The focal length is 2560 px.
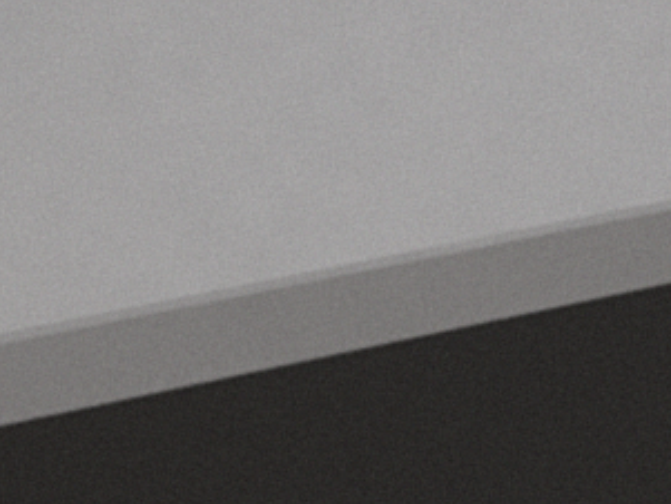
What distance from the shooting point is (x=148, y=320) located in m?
0.692

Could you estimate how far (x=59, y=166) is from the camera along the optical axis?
749 mm

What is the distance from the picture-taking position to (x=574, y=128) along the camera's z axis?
2.564 ft

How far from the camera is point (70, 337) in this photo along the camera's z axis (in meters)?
0.684
